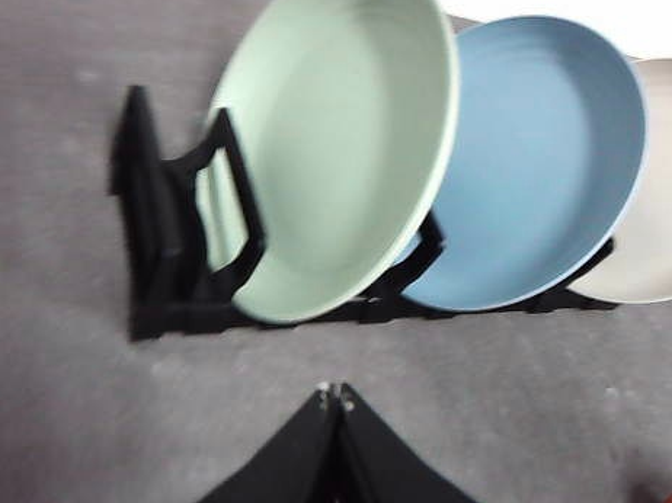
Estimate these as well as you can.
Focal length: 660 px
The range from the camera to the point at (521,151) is 44cm.
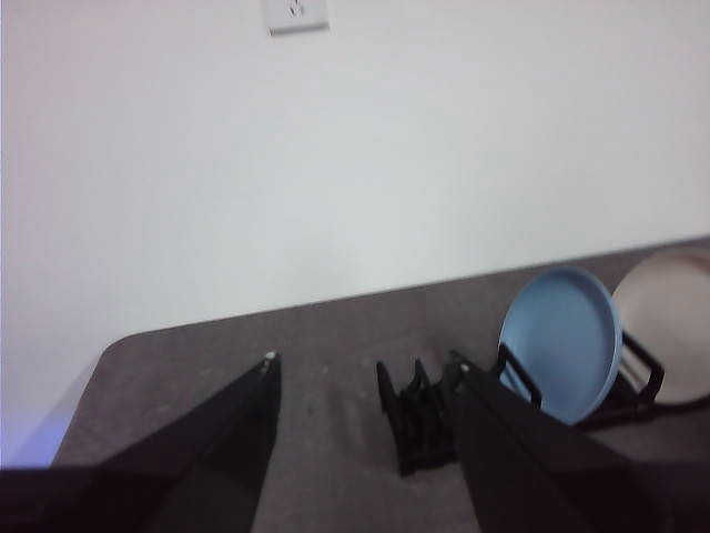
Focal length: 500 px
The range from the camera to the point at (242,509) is 10cm.
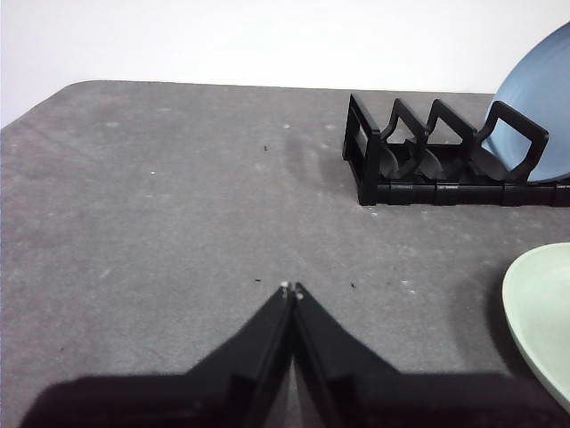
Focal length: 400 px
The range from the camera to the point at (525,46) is 73cm.
